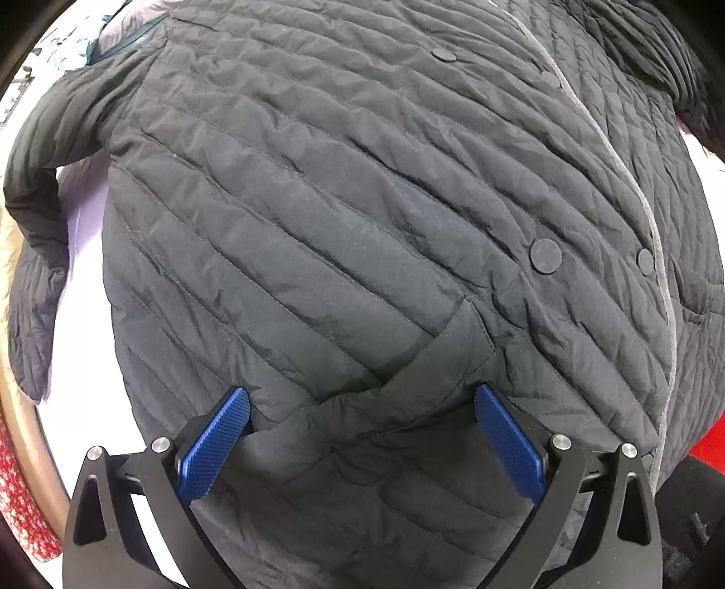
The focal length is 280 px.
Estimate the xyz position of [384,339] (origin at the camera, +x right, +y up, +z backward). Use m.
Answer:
(0.009, -0.016, -0.112)

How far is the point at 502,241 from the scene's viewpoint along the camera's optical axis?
0.111m

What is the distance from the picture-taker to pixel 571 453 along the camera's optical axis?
0.055m

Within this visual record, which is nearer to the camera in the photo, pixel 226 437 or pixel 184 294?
pixel 226 437

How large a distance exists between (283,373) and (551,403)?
0.412 feet

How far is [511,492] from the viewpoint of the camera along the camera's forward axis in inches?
4.01

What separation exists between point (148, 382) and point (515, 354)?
19.3cm

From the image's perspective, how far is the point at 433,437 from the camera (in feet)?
0.364

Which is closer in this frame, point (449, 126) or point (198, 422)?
point (198, 422)

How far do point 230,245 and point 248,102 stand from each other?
0.300 ft

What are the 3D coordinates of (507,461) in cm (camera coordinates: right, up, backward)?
(5.1, -5.6, -7.5)

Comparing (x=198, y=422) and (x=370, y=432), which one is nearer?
(x=198, y=422)

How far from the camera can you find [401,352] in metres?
0.111

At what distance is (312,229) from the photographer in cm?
11.5

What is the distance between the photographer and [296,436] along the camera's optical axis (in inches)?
4.31

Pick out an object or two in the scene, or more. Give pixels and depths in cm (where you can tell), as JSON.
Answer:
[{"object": "black quilted jacket", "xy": [363, 204], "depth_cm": 11.6}, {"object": "white table", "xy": [86, 345]}]

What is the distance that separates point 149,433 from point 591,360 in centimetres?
25.0

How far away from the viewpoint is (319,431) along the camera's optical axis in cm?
10.9
